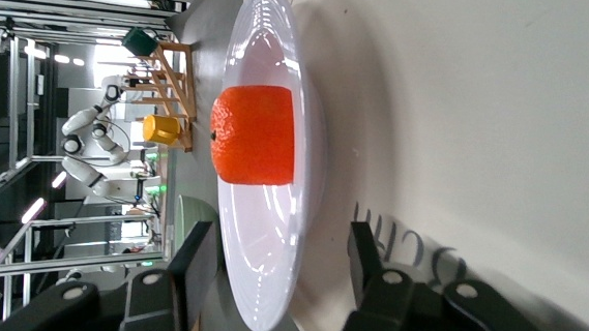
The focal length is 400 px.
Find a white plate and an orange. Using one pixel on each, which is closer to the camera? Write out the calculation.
White plate: pixel (265, 218), depth ≈ 30.3 cm
Orange: pixel (251, 115), depth ≈ 23.1 cm
Depths: 23.1 < 30.3
Closer: orange
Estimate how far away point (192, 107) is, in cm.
94.8
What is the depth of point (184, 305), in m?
0.12
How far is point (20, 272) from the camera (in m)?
1.88
